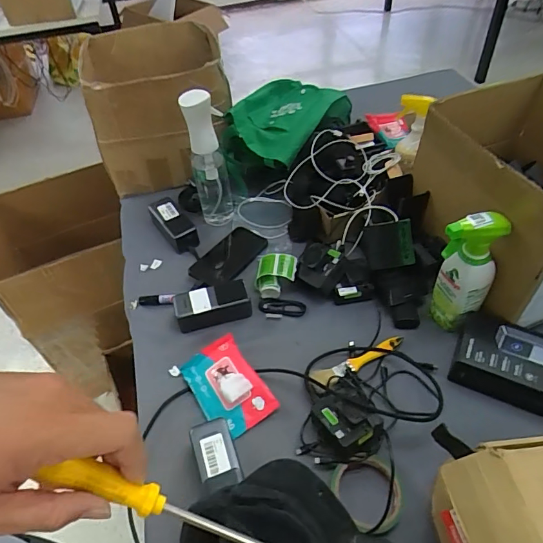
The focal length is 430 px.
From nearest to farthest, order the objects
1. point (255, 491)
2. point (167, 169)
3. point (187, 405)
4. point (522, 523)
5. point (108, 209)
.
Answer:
point (522, 523) < point (255, 491) < point (187, 405) < point (167, 169) < point (108, 209)

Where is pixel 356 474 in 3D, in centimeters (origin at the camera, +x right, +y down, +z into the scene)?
(11.6, 27.4, 58.5)

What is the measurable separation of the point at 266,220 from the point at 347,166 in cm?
20.0

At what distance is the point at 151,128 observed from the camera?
2.900 feet

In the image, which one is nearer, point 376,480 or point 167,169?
point 376,480

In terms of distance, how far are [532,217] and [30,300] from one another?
112.4 cm

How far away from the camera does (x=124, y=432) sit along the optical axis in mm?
239

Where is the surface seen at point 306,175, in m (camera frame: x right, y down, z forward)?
(0.071, -0.197, 0.891)

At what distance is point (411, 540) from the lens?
532 mm

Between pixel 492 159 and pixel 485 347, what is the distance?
26.8cm

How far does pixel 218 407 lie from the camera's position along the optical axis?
25.48 inches

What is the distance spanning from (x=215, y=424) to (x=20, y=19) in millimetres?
2072

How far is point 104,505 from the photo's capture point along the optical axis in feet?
0.844

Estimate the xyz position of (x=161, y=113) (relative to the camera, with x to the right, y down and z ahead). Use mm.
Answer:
(-219, -314, 861)

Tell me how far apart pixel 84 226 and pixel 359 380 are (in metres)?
1.095

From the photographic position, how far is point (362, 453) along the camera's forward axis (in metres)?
0.584

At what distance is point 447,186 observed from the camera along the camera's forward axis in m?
0.719

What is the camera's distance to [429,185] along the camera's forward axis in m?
0.763

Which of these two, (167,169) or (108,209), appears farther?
(108,209)

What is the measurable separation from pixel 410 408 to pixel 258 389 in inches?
8.89

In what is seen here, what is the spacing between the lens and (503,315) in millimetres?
679

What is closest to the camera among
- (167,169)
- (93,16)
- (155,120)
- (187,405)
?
(187,405)

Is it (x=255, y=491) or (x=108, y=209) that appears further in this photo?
(x=108, y=209)
